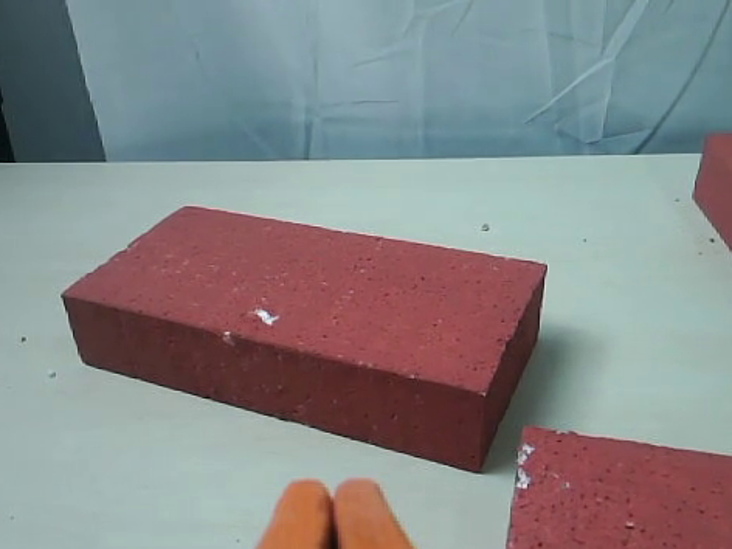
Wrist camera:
how long is the brick at pixel (385, 341) actually, not in the image
In cm, please. Answer: Roughly 24 cm
camera to the brick at pixel (385, 341) distance pls
In cm, please. Answer: Roughly 36 cm
